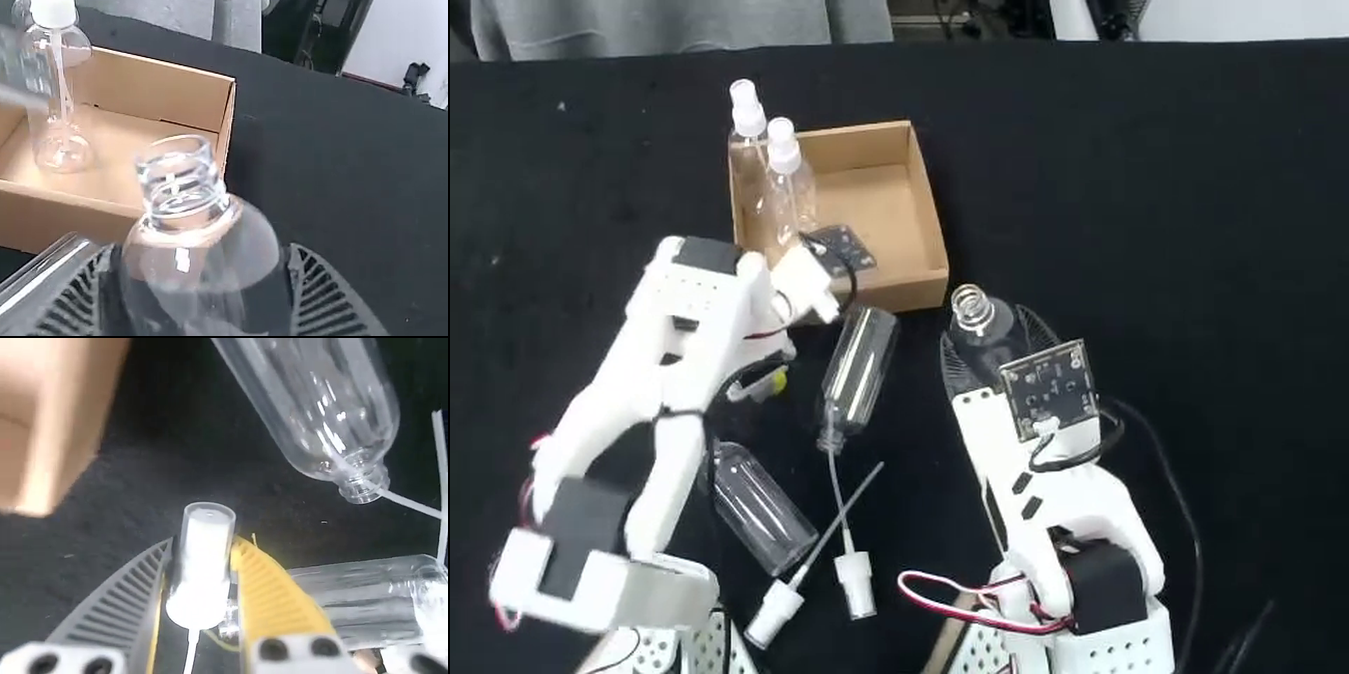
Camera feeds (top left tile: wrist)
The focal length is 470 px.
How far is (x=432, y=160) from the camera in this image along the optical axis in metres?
0.37

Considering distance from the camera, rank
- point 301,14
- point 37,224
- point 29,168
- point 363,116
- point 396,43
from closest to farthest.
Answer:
point 37,224
point 29,168
point 363,116
point 301,14
point 396,43

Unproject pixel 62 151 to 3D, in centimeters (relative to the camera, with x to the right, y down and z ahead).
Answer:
(-10.0, -1.1, 28.9)

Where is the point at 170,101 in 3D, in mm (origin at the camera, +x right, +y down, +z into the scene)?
(-38, -48, 334)

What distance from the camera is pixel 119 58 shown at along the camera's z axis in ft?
1.02

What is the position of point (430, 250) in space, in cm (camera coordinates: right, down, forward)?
(13.2, 5.3, 30.6)

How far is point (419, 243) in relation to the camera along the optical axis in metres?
0.31

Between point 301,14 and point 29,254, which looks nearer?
point 29,254

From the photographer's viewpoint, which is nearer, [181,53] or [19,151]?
[19,151]

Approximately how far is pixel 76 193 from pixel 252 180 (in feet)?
0.39

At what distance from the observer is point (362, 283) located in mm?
281

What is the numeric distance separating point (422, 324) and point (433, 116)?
208mm

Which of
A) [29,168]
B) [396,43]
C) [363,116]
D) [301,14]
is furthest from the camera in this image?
[396,43]

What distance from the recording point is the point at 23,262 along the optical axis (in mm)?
254

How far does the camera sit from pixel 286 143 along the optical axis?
0.36m

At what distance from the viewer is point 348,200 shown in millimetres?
326

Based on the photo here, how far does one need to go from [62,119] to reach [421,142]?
0.909 feet

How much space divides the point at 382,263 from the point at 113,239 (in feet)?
0.55

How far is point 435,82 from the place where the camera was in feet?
3.52

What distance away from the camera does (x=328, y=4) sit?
972 millimetres

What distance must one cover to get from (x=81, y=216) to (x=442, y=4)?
102.7 centimetres

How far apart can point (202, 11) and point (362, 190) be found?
0.27m

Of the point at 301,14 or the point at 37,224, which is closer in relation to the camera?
the point at 37,224
